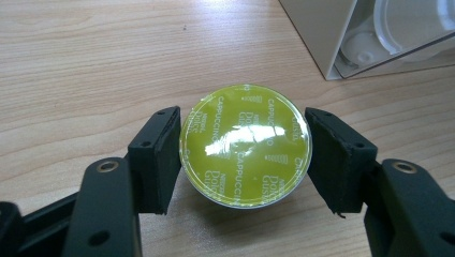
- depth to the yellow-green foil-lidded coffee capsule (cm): 9
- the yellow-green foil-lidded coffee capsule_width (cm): 5
